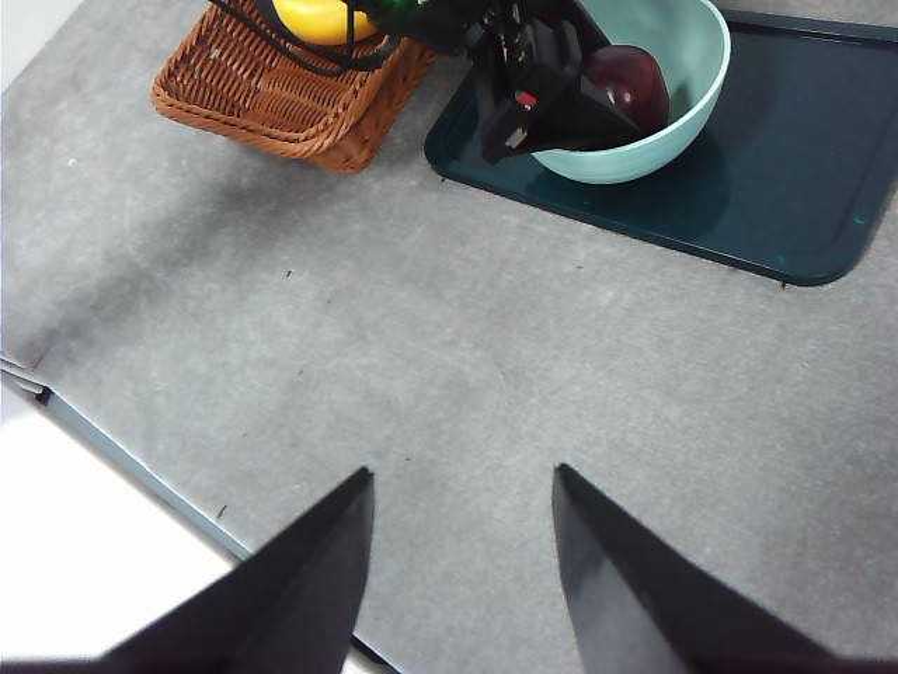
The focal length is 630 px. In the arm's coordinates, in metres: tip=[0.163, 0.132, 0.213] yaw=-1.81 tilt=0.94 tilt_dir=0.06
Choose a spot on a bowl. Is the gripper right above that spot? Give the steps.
Bowl: at (660, 139)
Going straight down, the gripper lands at: (622, 603)
Offset right in the picture ≈ 0.051 m
Offset up in the picture ≈ 0.199 m
Picture right, in the arm's axes = (cos(yaw), sin(yaw)) = (cos(-1.81), sin(-1.81)) = (-0.237, -0.972)
Picture up, in the arm's axes = (-sin(yaw), cos(yaw)) = (0.972, -0.237)
Move = offset right × picture right + offset up × picture up = 0.051 × (-0.237, -0.972) + 0.199 × (0.972, -0.237) = (0.181, -0.097) m
Goal = tip + move = (0.163, 0.132) + (0.181, -0.097) = (0.344, 0.035) m
Distance to move = √(0.181² + (-0.097)²) = 0.205 m
Lined up (within 0.02 m)? 0.205 ≥ 0.02, so no
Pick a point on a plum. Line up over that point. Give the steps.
Plum: at (632, 82)
Going straight down, the gripper lands at: (622, 603)
Offset right in the picture ≈ 0.044 m
Offset up in the picture ≈ 0.235 m
Picture right, in the arm's axes = (cos(yaw), sin(yaw)) = (cos(-1.81), sin(-1.81)) = (-0.237, -0.972)
Picture up, in the arm's axes = (-sin(yaw), cos(yaw)) = (0.972, -0.237)
Move = offset right × picture right + offset up × picture up = 0.044 × (-0.237, -0.972) + 0.235 × (0.972, -0.237) = (0.218, -0.098) m
Goal = tip + move = (0.163, 0.132) + (0.218, -0.098) = (0.381, 0.034) m
Distance to move = √(0.218² + (-0.098)²) = 0.239 m
Lined up already (within 0.02 m)? 0.239 ≥ 0.02, so no
